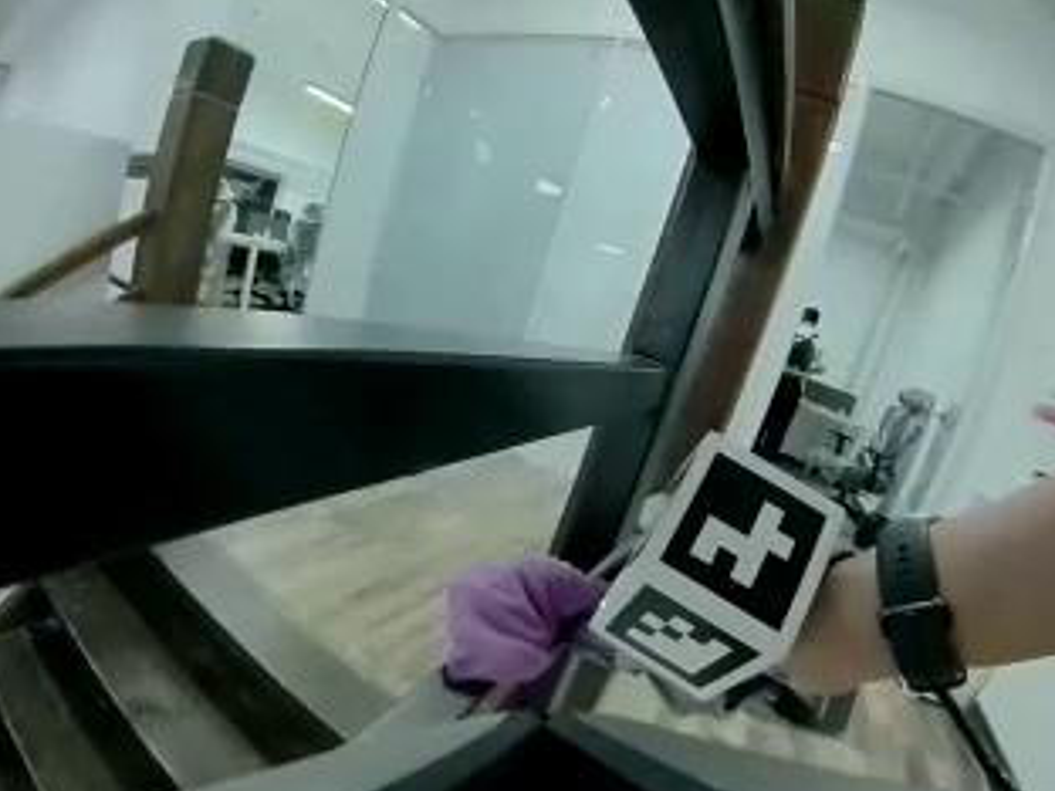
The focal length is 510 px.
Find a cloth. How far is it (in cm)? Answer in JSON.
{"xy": [515, 620], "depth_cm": 32.2}
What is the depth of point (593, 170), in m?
2.36
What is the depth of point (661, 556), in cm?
18.6
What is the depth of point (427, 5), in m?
2.38
